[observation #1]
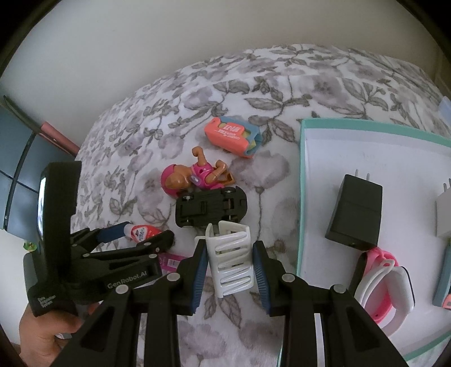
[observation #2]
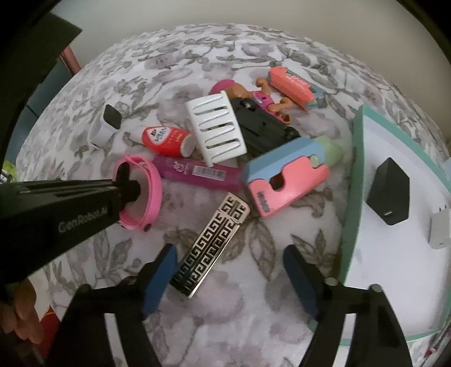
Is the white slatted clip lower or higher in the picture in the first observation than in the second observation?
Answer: Lower
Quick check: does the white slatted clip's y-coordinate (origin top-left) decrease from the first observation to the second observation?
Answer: Yes
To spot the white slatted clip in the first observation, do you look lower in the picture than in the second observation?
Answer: Yes
